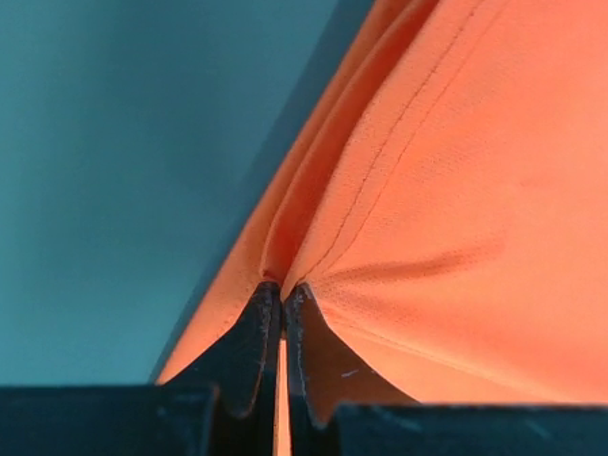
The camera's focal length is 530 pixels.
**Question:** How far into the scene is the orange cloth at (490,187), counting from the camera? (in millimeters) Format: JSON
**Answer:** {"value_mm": 149}

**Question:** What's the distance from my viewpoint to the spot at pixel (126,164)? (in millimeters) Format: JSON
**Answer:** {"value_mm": 135}

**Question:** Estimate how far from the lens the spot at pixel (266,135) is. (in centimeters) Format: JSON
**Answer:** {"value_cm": 13.7}

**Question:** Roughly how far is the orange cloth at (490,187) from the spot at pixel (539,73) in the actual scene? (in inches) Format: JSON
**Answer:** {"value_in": 1.3}

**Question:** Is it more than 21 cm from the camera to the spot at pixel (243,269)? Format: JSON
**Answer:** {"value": false}

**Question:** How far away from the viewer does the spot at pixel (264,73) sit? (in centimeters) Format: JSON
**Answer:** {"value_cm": 13.0}

